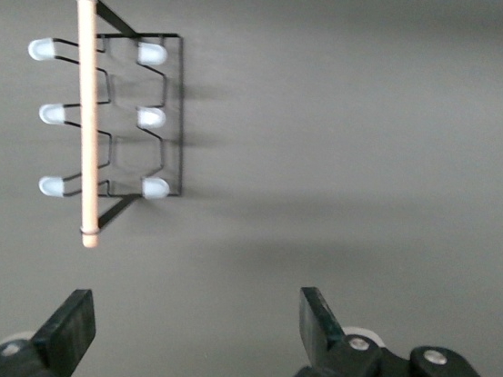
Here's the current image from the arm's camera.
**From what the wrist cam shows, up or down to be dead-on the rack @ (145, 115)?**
up

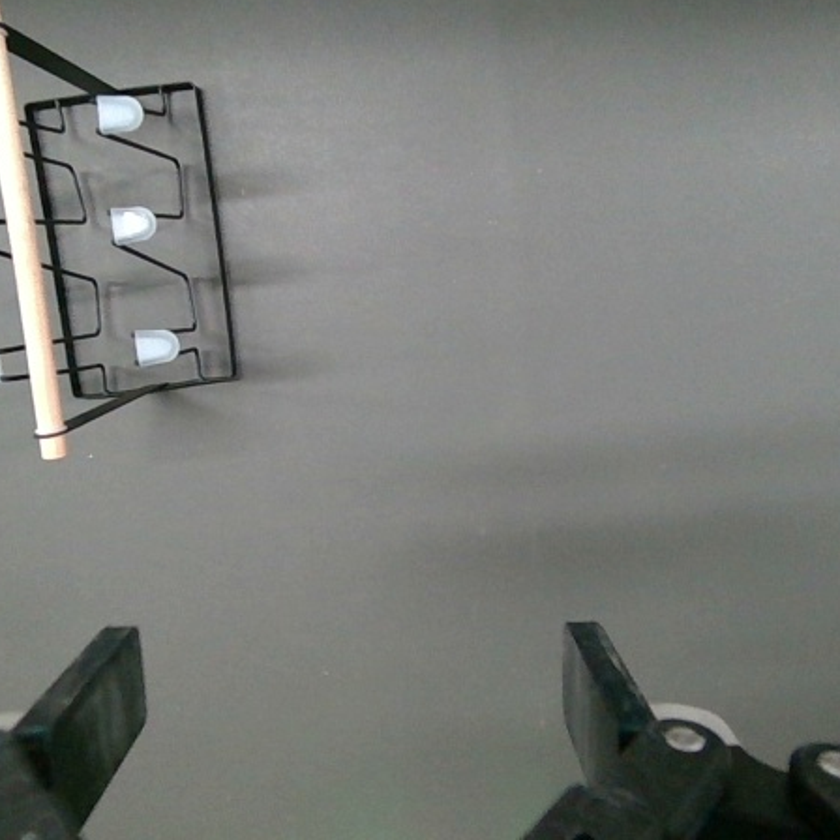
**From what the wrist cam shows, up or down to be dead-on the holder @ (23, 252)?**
up

